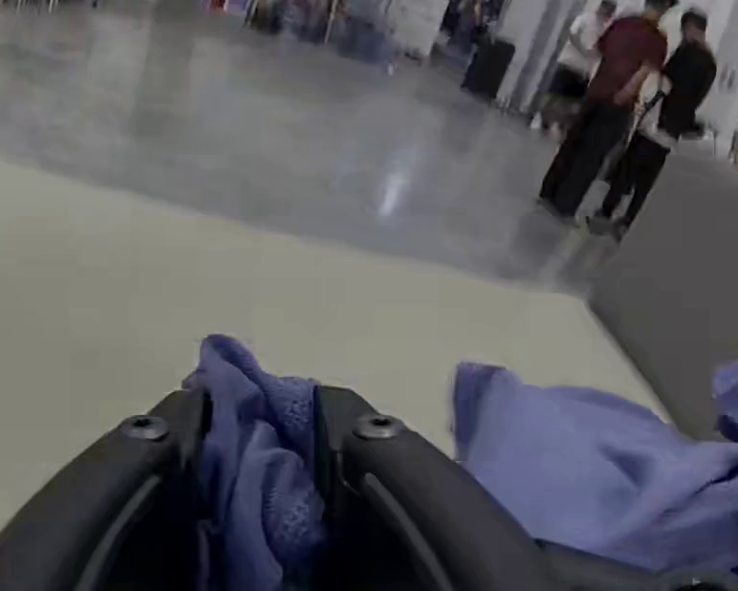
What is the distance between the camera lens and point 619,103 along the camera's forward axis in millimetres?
3057

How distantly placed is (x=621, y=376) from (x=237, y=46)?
4.471m

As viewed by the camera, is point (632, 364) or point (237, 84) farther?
point (237, 84)

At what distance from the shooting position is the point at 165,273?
0.889 metres

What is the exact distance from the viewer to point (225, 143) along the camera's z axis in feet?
8.751

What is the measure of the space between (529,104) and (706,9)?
321.4 centimetres

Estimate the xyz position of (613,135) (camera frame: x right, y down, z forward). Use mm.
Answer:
(1620, -935, 3260)

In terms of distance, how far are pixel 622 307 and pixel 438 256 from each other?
1.332 metres

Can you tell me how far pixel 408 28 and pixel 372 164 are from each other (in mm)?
4536

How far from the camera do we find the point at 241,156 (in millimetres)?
2632

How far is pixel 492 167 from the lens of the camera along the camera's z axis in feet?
13.647

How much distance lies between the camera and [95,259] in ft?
2.725

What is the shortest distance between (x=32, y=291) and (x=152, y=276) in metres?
0.208

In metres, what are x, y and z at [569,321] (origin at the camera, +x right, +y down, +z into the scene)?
(0.491, 0.081, 1.311)

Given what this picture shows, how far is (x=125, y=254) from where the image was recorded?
2.882 feet

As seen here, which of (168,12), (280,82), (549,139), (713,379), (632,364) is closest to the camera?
(713,379)

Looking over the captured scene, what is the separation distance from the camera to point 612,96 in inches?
120.74

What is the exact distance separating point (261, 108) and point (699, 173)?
2.822 meters

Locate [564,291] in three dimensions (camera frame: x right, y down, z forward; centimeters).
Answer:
(102.7, 1.4, 280.8)

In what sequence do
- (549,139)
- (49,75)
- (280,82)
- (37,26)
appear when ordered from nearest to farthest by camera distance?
1. (49,75)
2. (37,26)
3. (280,82)
4. (549,139)

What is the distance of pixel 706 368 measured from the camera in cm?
103.0

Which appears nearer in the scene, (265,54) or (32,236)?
(32,236)

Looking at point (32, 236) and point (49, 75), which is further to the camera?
point (49, 75)
